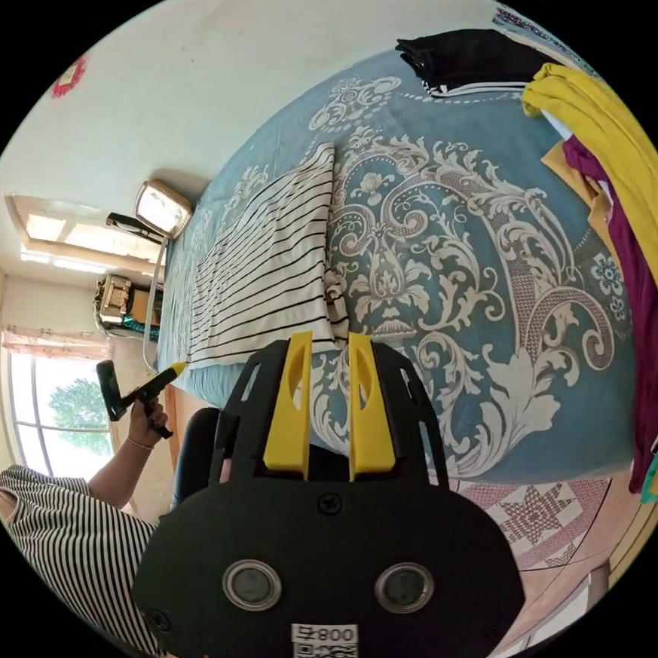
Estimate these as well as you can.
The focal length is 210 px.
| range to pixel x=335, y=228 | 30 centimeters |
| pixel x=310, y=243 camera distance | 31 centimeters |
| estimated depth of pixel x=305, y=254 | 31 centimeters |
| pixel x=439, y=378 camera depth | 18 centimeters |
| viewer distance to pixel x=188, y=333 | 71 centimeters |
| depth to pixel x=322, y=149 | 34 centimeters |
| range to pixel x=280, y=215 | 37 centimeters |
